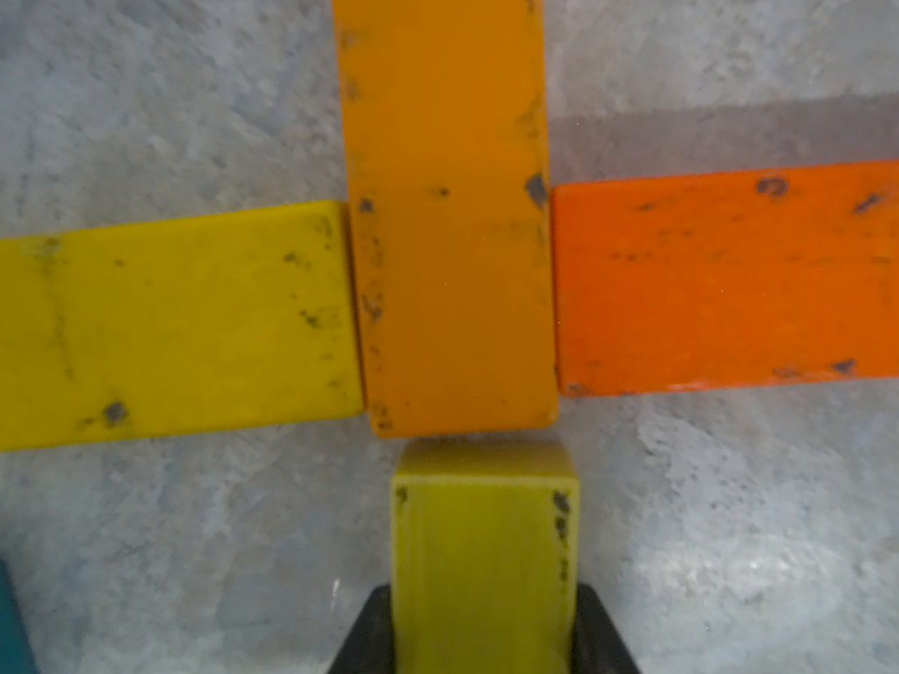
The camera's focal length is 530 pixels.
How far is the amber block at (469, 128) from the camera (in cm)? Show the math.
Actual size ≈ 2.7 cm
Edge pixels: (344, 133), (547, 125)
Apparent size = sqrt((547 - 344)^2 + (133 - 125)^2) = 203 px
Distance from the camera = focal length * actual size / apparent size = 530 * 2.7 / 203 = 7.0 cm
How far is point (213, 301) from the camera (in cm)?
7.4
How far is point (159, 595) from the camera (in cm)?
9.7
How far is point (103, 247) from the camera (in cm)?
7.3
